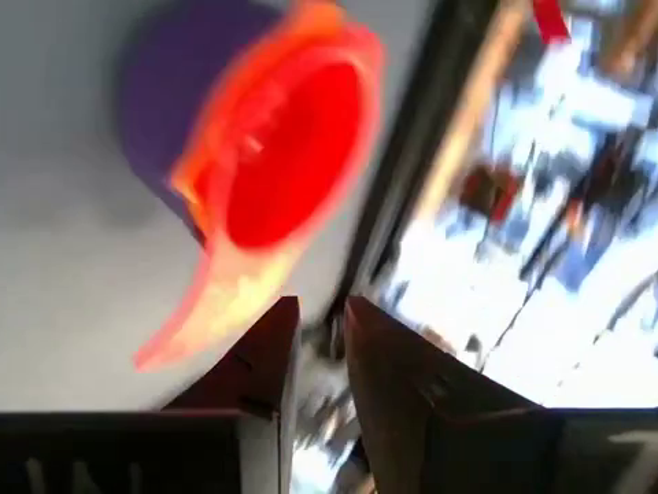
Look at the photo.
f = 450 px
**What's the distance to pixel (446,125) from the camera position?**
0.368 m

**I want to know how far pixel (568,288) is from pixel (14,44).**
3.350 m

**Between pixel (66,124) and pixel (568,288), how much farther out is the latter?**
2.888 m

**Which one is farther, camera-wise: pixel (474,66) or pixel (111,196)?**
pixel (474,66)

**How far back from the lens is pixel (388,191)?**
0.351 m

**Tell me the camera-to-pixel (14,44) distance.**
0.118 m

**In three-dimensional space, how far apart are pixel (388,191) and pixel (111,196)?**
0.223 m

